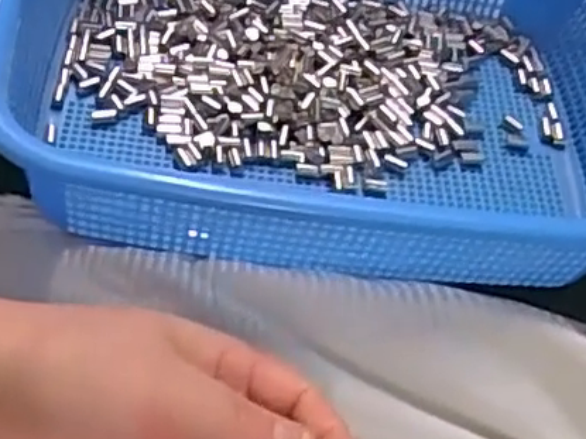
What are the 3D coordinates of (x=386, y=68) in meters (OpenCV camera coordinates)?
(0.046, -0.076, 0.427)

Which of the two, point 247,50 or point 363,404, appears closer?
point 363,404

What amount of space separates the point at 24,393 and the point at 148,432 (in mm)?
39

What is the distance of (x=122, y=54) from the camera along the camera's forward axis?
404 millimetres

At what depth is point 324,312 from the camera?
1.100 feet

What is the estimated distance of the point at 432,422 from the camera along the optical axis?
12.89 inches

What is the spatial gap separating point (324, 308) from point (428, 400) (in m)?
0.050

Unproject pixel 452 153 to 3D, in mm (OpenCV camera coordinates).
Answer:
(74, -32, 406)

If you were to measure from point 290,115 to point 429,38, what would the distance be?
0.096 metres

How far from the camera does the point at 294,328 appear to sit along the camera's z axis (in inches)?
13.33

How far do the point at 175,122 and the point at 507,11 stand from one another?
0.643 feet

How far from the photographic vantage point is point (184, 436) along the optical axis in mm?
260

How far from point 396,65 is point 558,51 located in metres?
0.086

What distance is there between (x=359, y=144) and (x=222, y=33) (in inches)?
3.46

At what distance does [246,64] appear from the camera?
0.407 meters

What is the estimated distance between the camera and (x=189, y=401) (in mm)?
259

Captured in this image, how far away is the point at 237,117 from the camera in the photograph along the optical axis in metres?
0.393

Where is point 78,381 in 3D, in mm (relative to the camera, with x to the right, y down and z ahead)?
(-63, 47, 252)

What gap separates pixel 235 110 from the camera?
1.291 ft

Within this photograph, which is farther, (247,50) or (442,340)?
(247,50)
